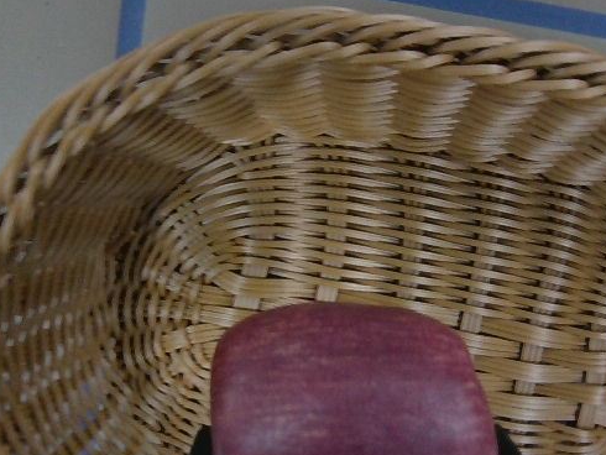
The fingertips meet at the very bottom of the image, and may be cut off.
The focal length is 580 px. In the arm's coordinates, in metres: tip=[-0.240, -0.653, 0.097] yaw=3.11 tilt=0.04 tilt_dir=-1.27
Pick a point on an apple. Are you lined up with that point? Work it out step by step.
Apple: pixel (351, 430)
Where the gripper would land: (349, 453)
Offset right in the image ≈ 0.001 m
Offset up in the image ≈ 0.012 m
Image right, in the arm's axes = (cos(yaw), sin(yaw)) = (cos(3.11), sin(3.11)) = (-1.000, 0.032)
Image up, in the arm's axes = (-sin(yaw), cos(yaw)) = (-0.032, -1.000)
Move = offset right × image right + offset up × image up = 0.001 × (-1.000, 0.032) + 0.012 × (-0.032, -1.000) = (-0.001, -0.012) m
Goal = tip + move = (-0.240, -0.653) + (-0.001, -0.012) = (-0.241, -0.665) m
Distance to move = √((-0.001)² + (-0.012)²) = 0.012 m
Lined up (within 0.02 m)? 0.012 < 0.02, so yes
